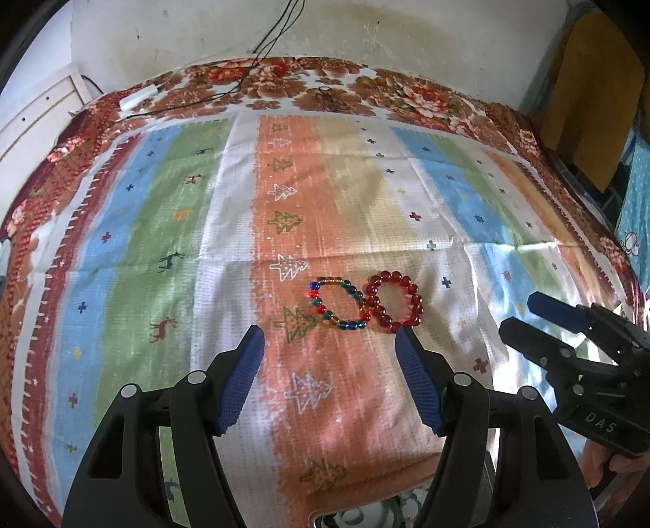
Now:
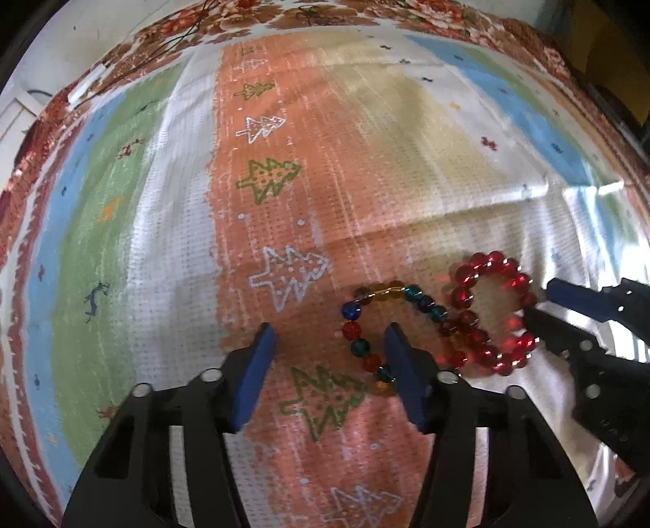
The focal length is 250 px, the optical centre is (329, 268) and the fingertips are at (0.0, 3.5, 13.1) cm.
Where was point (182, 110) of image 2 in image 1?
[232, 164]
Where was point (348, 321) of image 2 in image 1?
[313, 290]
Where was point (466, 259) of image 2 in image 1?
[377, 273]
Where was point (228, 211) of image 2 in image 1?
[262, 234]
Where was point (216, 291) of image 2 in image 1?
[251, 268]
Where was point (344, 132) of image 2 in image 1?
[328, 204]
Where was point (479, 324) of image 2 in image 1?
[380, 303]
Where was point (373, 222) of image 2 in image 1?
[332, 251]
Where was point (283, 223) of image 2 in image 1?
[289, 245]
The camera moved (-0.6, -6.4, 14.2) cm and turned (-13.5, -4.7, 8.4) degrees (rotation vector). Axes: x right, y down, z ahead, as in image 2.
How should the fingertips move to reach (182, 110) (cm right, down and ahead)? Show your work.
Match in image 1: (232, 164)
Lens distortion: too large to triangulate
Estimated depth ≈ 18.9 cm
Right of the camera ≈ -15.4 cm
Down from the camera ≈ -16.5 cm
Offset = (right, down, depth) − fingertips = (-15.4, -16.5, 18.9) − (0.0, 3.5, 13.1) = (-15.4, -20.0, 5.8) cm
Would the fingertips close on that exact spot? no
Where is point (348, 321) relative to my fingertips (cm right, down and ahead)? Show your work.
Match in image 1: (313, 290)
Lens distortion: small
Without the rotation = (313, 290) rotated by (13.5, 4.7, -8.4) degrees = (333, 232)
Shift in y = 232 − 321 = -89 px
Pixels from centre = 232 − 268 = -36 px
Depth = (focal length × move down − pixels from centre × move ahead) ÷ shift = (250 × (-6.4) − (-36) × 14.2) ÷ (-89) = (-1600 − (-511.2)) ÷ (-89) = -1088.8 ÷ (-89) = 12.2 cm
Right of the camera = (x − centre x) × depth ÷ focal length = (348 − 329) × 12.2 ÷ 250 = 0.9 cm
Down from the camera = (y − centre y) × depth ÷ focal length = (321 − 268) × 12.2 ÷ 250 = 2.6 cm
Offset = (right, down, depth) − fingertips = (0.9, 2.6, 12.2) − (0.0, 3.5, 13.1) = (0.9, -0.9, -0.9) cm
Would the fingertips close on that exact spot? maybe
